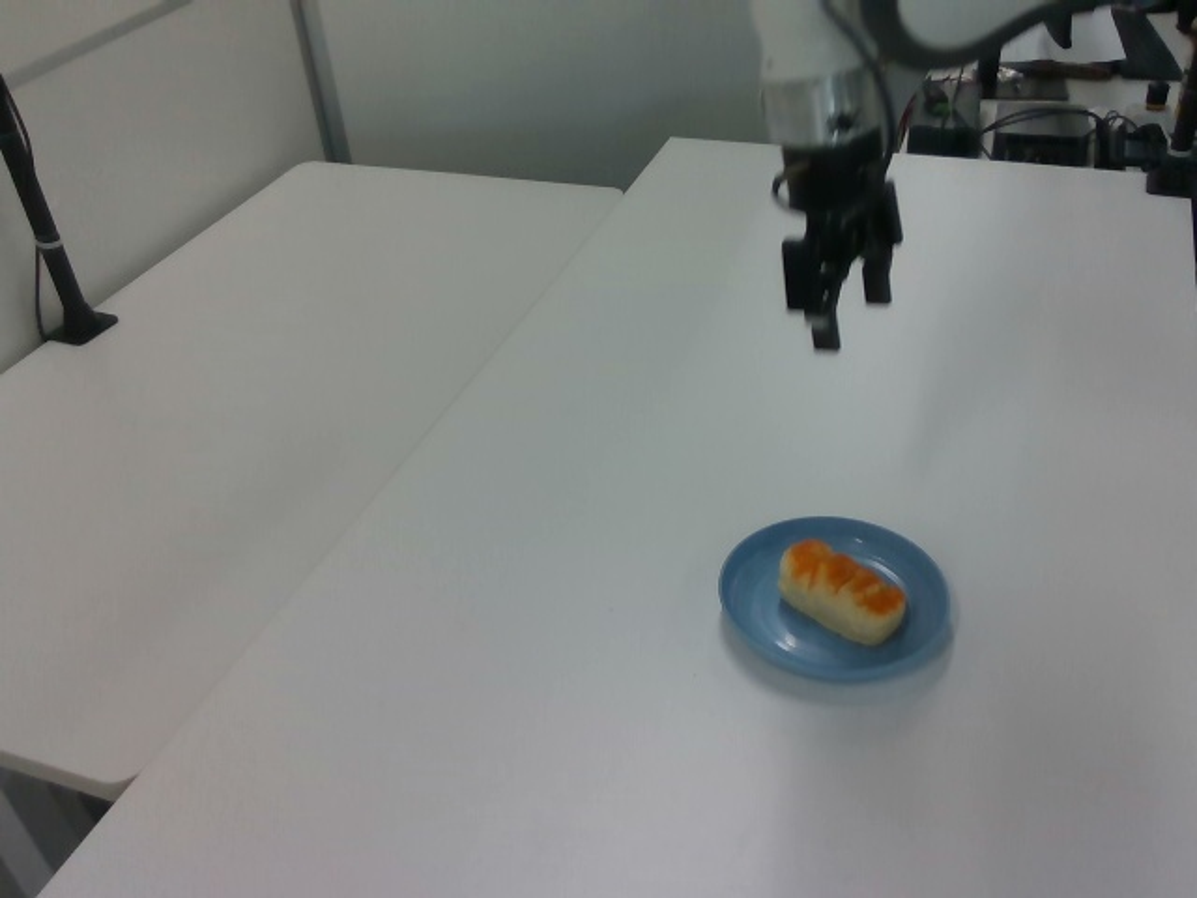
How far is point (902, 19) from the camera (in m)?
0.699
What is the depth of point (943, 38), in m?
0.699
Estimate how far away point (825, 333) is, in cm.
89.8
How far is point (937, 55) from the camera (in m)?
0.712
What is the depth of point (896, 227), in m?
0.950
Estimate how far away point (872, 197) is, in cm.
86.1
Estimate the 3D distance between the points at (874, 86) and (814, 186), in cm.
8.1
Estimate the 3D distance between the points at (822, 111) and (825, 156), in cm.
3.5
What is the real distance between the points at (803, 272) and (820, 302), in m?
0.028
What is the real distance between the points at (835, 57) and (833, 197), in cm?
10.3
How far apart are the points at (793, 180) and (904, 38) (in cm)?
17.3
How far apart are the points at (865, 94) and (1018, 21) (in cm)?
13.7
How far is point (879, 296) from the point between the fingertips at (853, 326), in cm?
4.5
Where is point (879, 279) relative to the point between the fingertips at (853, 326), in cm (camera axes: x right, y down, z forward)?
2.5, -4.1, 1.3
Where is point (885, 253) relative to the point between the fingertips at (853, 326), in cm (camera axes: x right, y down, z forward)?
2.6, -6.0, -0.3
